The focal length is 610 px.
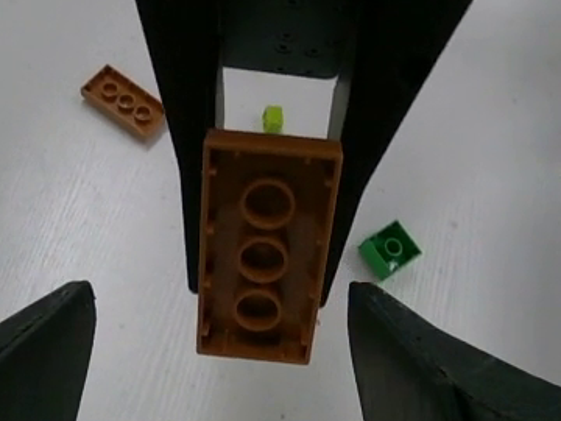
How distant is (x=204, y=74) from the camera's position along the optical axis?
15.4cm

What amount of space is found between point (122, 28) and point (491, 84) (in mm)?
331

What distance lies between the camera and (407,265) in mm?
472

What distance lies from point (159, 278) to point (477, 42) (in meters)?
0.37

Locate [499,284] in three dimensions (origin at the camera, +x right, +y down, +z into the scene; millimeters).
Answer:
(170, 58, 484)

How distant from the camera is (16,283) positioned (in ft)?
1.30

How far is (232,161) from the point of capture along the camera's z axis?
0.470ft

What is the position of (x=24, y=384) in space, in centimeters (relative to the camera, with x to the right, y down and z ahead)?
(-4.4, 3.0, 10.0)

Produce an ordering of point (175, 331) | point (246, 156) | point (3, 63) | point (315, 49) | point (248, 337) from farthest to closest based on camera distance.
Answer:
point (3, 63) → point (175, 331) → point (315, 49) → point (248, 337) → point (246, 156)

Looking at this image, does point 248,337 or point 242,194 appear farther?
point 248,337

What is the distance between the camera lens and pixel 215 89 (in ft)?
0.52

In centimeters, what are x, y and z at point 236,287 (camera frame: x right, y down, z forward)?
(-1.2, 2.1, 16.1)

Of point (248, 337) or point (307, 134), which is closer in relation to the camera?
point (248, 337)

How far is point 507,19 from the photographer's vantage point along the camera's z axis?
60.7 centimetres

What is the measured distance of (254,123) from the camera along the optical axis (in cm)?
49.1

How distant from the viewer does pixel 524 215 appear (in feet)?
1.69

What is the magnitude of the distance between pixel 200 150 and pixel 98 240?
0.28 meters

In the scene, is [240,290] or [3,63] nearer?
[240,290]

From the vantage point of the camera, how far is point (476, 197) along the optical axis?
1.682 ft

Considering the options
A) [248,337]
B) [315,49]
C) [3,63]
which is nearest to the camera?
[248,337]

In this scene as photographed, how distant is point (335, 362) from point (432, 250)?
4.83 inches

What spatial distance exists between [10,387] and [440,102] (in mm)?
501

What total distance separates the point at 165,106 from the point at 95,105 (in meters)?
0.33
